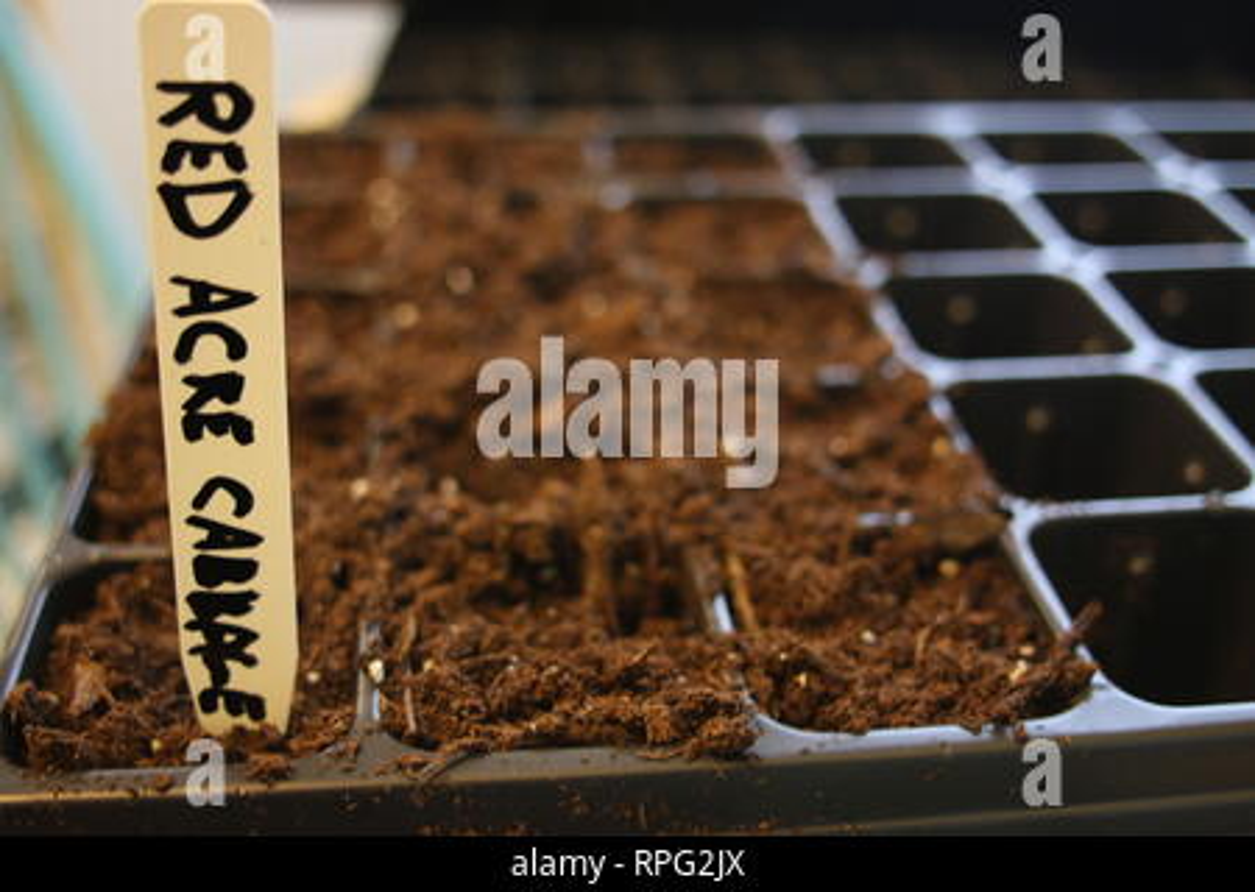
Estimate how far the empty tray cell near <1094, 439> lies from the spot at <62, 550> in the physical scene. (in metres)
0.139
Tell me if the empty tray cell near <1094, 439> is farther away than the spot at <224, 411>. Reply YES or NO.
YES.
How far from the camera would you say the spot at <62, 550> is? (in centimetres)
23.8
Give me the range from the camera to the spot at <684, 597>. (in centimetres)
24.5
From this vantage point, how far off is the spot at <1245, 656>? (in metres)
0.255
